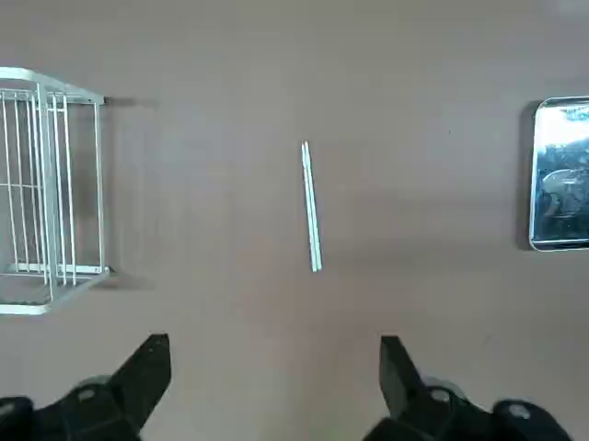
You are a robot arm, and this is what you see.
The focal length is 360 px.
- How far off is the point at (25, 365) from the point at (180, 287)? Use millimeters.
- 346 mm
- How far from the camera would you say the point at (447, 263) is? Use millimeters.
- 652 mm
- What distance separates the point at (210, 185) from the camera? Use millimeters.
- 629 mm
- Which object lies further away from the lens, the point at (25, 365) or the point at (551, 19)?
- the point at (25, 365)
